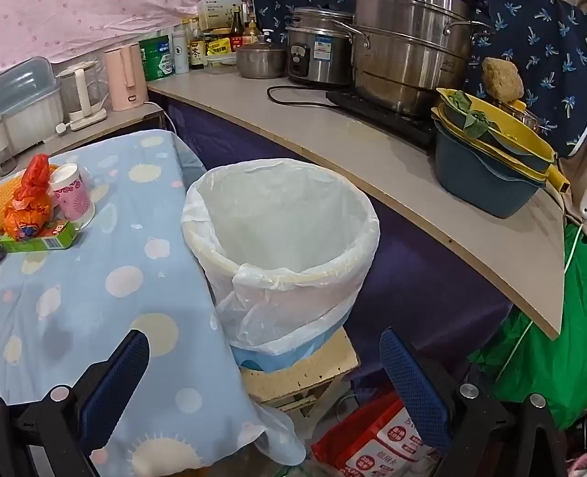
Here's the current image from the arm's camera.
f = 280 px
- Say the depth of the counter near x=356, y=151. In cm, please. Digits only.
= 47.7
- What's the camera's distance to pixel x=103, y=225? In cm, please. Digits only.
= 34.6
- What's the depth of pixel x=331, y=203 in this frame? In cm, please. Digits only.
= 45.2
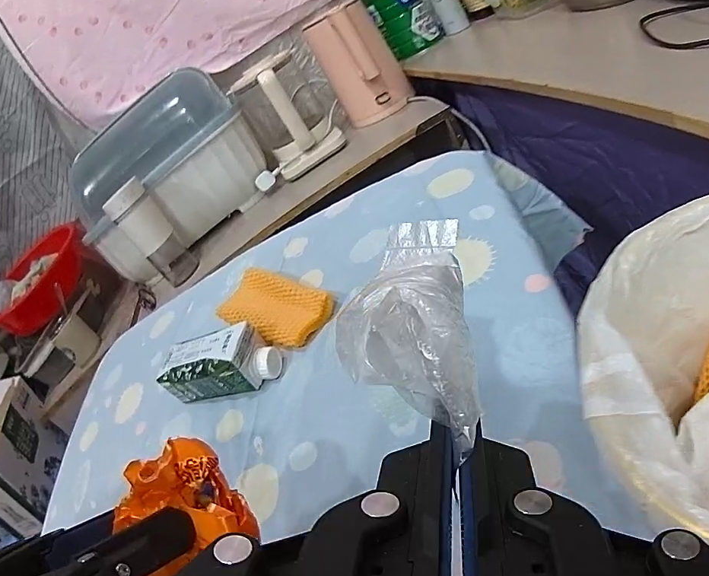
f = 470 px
- Say the depth of pixel x=71, y=488. In cm, please. Digits only.
= 49.2
- What's the camera's distance to pixel x=373, y=557? In cm, please. Digits only.
= 7.1
- What's the depth of the orange bag near x=178, y=491 in this frame? In cm, please. Digits only.
= 17.0
